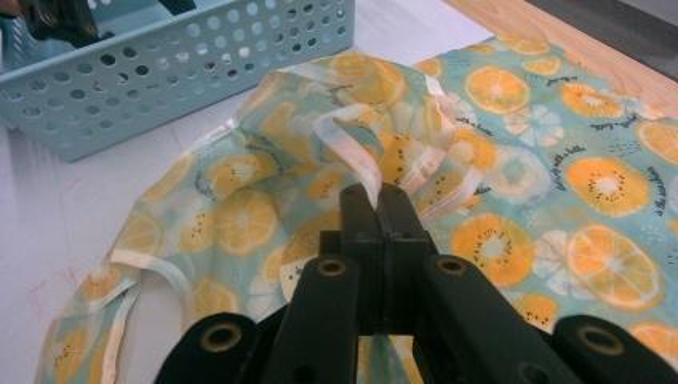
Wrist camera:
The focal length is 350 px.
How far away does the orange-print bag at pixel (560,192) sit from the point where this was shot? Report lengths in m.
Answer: 0.230 meters or so.
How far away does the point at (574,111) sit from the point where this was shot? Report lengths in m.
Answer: 0.265 meters or so.
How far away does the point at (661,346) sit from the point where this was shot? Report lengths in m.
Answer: 0.180 meters or so.
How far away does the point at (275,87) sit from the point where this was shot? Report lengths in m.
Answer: 0.198 meters or so.
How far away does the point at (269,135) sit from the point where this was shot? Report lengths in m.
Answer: 0.199 meters or so.
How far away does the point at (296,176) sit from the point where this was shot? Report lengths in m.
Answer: 0.228 meters or so.
